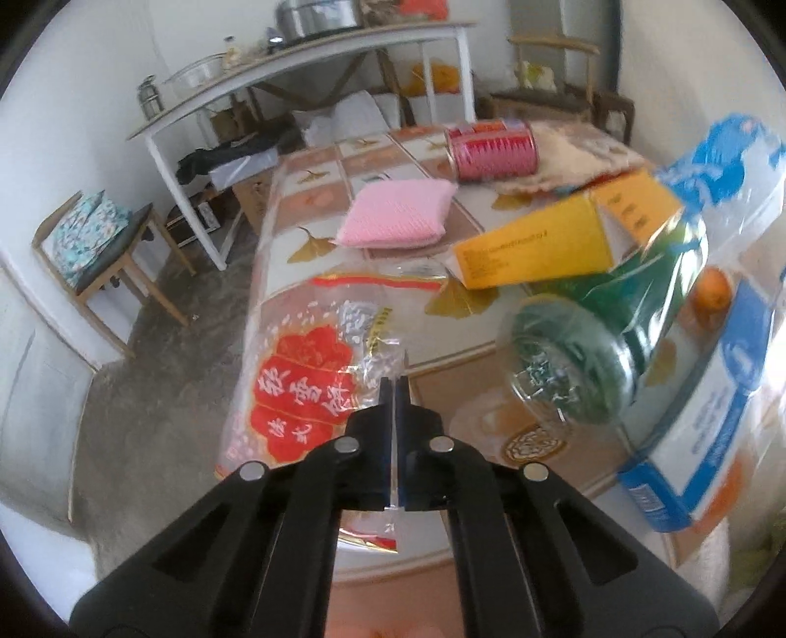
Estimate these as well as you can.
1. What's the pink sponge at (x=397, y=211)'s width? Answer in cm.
8.5 cm
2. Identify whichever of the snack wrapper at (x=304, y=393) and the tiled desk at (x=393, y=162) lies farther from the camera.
the tiled desk
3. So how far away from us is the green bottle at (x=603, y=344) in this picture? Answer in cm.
8.4 cm
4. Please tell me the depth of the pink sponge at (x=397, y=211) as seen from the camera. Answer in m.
0.231 m
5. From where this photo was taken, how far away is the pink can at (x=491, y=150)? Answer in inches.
10.0 in
